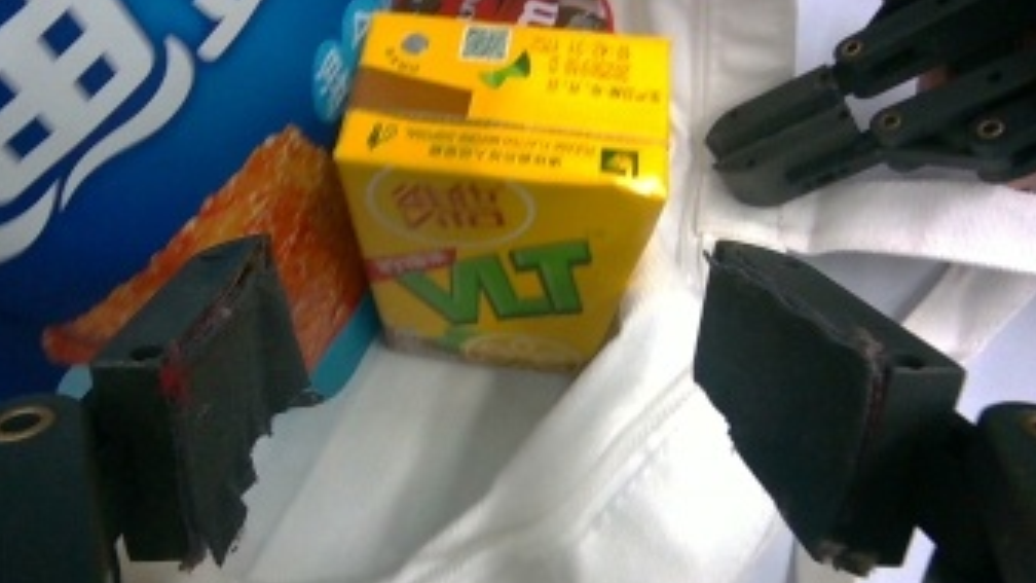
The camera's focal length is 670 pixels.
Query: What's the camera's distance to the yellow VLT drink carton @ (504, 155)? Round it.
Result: Maybe 13 centimeters.
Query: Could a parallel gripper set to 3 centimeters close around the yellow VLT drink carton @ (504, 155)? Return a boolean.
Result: False
